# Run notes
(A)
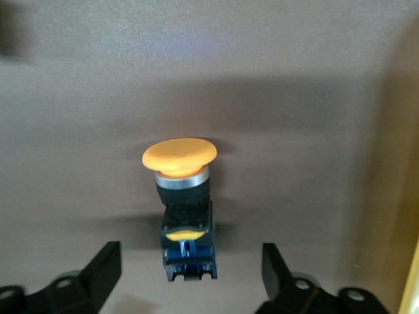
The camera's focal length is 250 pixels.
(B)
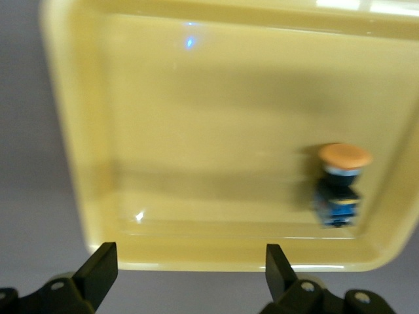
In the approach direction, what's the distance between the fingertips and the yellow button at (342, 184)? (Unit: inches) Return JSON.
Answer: {"answer_in": 2.6}
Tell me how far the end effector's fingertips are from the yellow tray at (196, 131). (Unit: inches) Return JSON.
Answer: {"answer_in": 4.2}
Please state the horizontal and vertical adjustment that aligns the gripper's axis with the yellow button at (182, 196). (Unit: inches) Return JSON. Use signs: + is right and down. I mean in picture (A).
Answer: {"right_in": -0.2, "down_in": -1.7}
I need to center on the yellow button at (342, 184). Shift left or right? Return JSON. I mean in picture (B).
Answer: {"answer": "right"}
